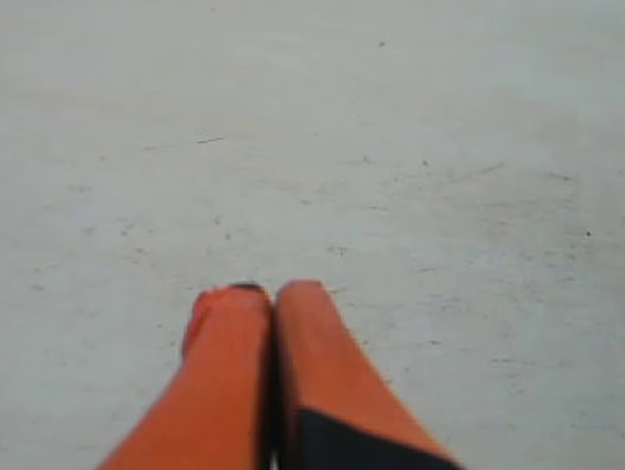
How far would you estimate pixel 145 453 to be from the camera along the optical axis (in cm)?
7.9

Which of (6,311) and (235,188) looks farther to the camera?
(235,188)

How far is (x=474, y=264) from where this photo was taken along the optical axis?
1.191 feet

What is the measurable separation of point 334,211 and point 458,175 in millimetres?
68

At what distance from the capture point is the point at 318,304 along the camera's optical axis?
10.9 cm

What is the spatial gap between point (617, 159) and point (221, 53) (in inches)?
7.91

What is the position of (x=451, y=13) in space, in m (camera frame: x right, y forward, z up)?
(0.082, 0.505, 0.130)

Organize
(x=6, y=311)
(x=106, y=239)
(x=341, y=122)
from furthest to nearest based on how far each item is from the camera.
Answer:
(x=341, y=122)
(x=106, y=239)
(x=6, y=311)

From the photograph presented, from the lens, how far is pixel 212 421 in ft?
0.28

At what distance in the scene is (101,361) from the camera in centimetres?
29.3

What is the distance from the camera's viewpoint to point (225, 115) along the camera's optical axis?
39.5 centimetres

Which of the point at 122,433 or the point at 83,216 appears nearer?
the point at 122,433

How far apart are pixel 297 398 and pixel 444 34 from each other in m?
0.42

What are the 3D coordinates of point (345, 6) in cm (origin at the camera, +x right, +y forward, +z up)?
(1.9, 48.7, 13.0)

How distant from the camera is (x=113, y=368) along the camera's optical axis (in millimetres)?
292

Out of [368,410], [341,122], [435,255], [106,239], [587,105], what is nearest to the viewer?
[368,410]

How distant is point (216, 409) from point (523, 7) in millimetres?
487

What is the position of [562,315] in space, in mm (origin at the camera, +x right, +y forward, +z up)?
(97, 354, -30)

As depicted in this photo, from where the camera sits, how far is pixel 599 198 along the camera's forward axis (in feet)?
1.34

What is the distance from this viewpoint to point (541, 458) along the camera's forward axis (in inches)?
12.11

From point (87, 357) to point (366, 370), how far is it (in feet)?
0.70

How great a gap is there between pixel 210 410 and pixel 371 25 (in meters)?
0.41

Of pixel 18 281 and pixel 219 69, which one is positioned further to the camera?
pixel 219 69
